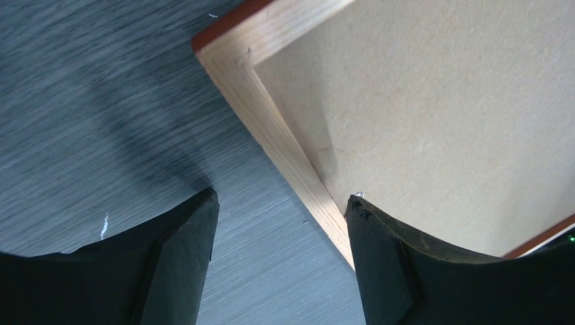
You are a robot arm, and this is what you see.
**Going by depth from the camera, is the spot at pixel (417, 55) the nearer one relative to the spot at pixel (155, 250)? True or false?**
false

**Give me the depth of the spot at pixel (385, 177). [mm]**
approximately 188 millimeters

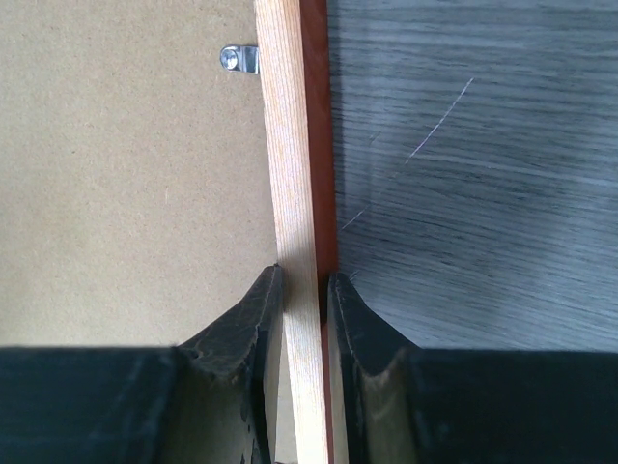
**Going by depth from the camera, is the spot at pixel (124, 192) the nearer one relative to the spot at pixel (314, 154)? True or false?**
false

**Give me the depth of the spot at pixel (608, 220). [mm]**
approximately 113 millimeters

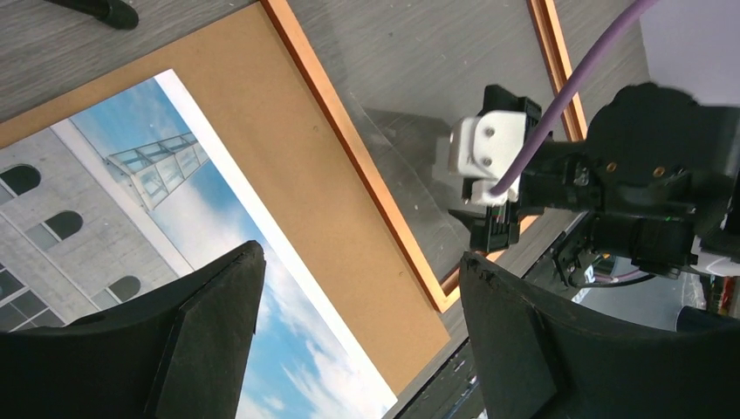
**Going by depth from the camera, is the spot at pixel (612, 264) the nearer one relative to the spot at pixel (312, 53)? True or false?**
false

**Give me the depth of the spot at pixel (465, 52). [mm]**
approximately 423 millimeters

